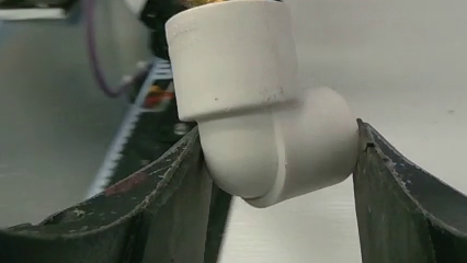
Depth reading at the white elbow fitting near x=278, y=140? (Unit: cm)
11.8
